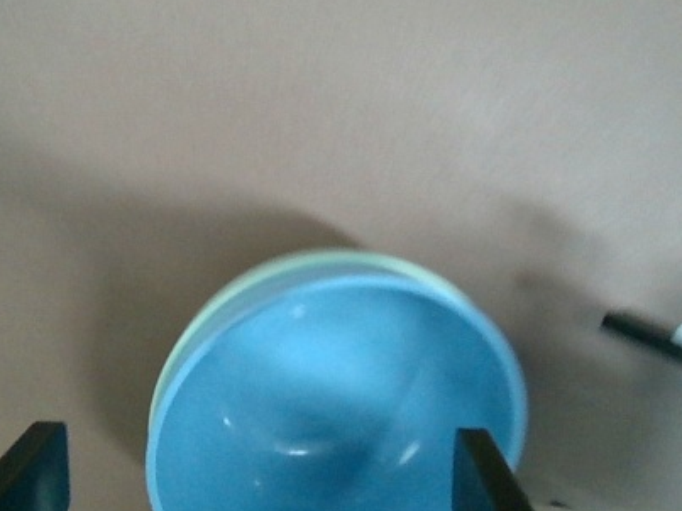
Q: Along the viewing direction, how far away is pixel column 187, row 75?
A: approx. 24.8 centimetres
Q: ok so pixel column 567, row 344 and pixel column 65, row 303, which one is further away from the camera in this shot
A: pixel column 567, row 344
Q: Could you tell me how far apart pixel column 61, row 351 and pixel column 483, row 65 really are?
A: approx. 21.2 centimetres
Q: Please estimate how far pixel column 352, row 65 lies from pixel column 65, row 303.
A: approx. 15.2 centimetres
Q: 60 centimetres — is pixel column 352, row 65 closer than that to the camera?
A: yes
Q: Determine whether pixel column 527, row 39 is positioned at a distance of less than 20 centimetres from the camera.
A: no
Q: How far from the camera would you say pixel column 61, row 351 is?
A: approx. 27.0 centimetres
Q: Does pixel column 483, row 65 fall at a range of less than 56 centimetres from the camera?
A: yes
